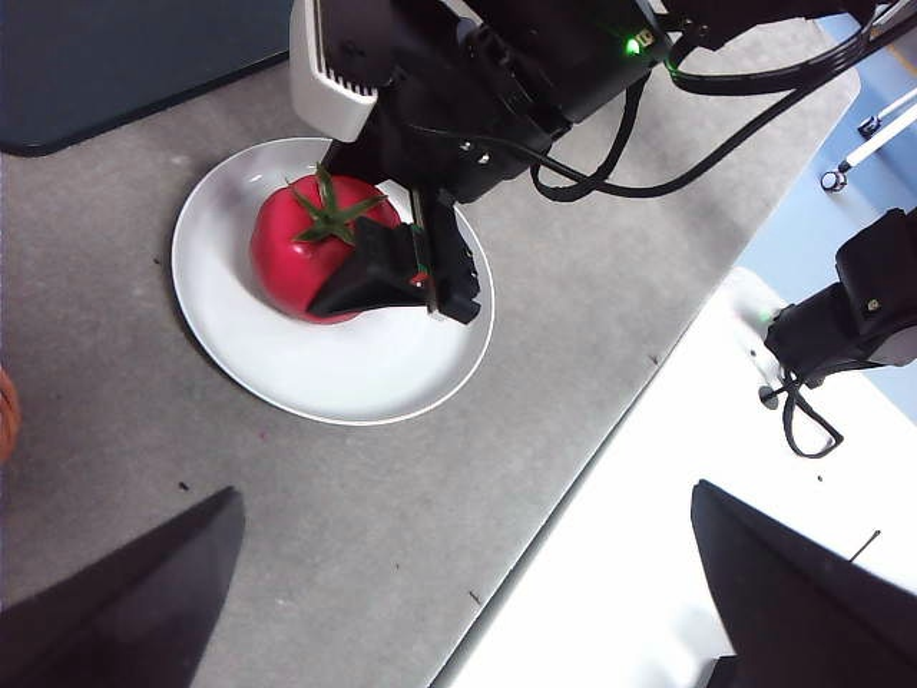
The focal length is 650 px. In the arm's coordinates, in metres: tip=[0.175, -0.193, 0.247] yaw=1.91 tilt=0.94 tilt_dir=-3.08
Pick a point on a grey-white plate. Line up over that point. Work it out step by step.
Grey-white plate: pixel (330, 380)
Where the gripper would land: (298, 639)
Gap right in the picture ≈ -0.002 m
Gap up in the picture ≈ 0.130 m
Picture right, in the arm's axes = (cos(yaw), sin(yaw)) = (cos(1.91), sin(1.91)) = (-0.333, 0.943)
Picture up, in the arm's axes = (-sin(yaw), cos(yaw)) = (-0.943, -0.333)
Move = gap right * picture right + gap up * picture up = -0.002 * (-0.333, 0.943) + 0.130 * (-0.943, -0.333) = (-0.122, -0.045) m
Target = tip + move = (0.175, -0.193) + (-0.122, -0.045) = (0.053, -0.238) m
Length of the move = sqrt((-0.122)^2 + (-0.045)^2) = 0.130 m
Lined up before the move (within 0.02 m)? 0.130 >= 0.02, so no
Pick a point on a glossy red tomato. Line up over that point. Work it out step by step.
Glossy red tomato: pixel (291, 257)
Where the gripper would land: (298, 639)
Gap right in the picture ≈ -0.035 m
Gap up in the picture ≈ 0.168 m
Picture right, in the arm's axes = (cos(yaw), sin(yaw)) = (cos(1.91), sin(1.91)) = (-0.333, 0.943)
Picture up, in the arm's axes = (-sin(yaw), cos(yaw)) = (-0.943, -0.333)
Move = gap right * picture right + gap up * picture up = -0.035 * (-0.333, 0.943) + 0.168 * (-0.943, -0.333) = (-0.147, -0.089) m
Target = tip + move = (0.175, -0.193) + (-0.147, -0.089) = (0.028, -0.282) m
Length of the move = sqrt((-0.147)^2 + (-0.089)^2) = 0.172 m
Lined up before the move (within 0.02 m)? 0.172 >= 0.02, so no
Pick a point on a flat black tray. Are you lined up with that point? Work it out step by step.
Flat black tray: pixel (129, 58)
Where the gripper would land: (298, 639)
Gap right in the picture ≈ -0.145 m
Gap up in the picture ≈ 0.309 m
Picture right, in the arm's axes = (cos(yaw), sin(yaw)) = (cos(1.91), sin(1.91)) = (-0.333, 0.943)
Picture up, in the arm's axes = (-sin(yaw), cos(yaw)) = (-0.943, -0.333)
Move = gap right * picture right + gap up * picture up = -0.145 * (-0.333, 0.943) + 0.309 * (-0.943, -0.333) = (-0.243, -0.240) m
Target = tip + move = (0.175, -0.193) + (-0.243, -0.240) = (-0.068, -0.433) m
Length of the move = sqrt((-0.243)^2 + (-0.240)^2) = 0.342 m
Lined up (within 0.02 m)? 0.342 >= 0.02, so no
